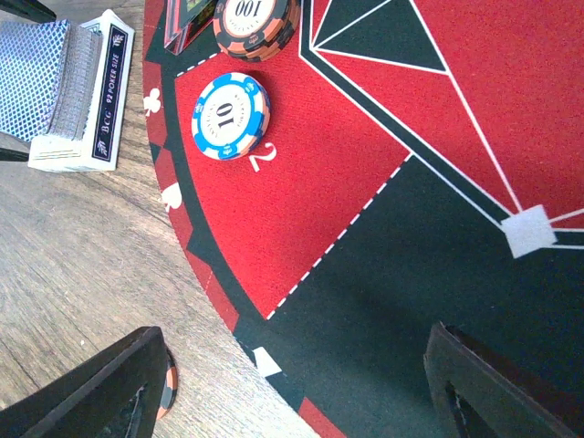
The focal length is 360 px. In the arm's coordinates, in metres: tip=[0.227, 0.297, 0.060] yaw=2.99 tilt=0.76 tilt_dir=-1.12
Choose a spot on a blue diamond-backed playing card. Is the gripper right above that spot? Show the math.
Blue diamond-backed playing card: at (33, 49)
Going straight down, the gripper lands at: (351, 328)
Error right in the picture ≈ -0.165 m
Error up in the picture ≈ 0.144 m
Picture right, in the arm's axes = (cos(yaw), sin(yaw)) = (cos(2.99), sin(2.99)) = (-0.989, 0.151)
Picture up, in the arm's axes = (-sin(yaw), cos(yaw)) = (-0.151, -0.989)
Move = error right · picture right + error up · picture up = -0.165 · (-0.989, 0.151) + 0.144 · (-0.151, -0.989) = (0.141, -0.167) m
Goal = tip + move = (0.227, 0.297) + (0.141, -0.167) = (0.368, 0.130) m
Length of the move = √(0.141² + (-0.167)²) = 0.219 m
Lined up (within 0.02 m)? 0.219 ≥ 0.02, so no
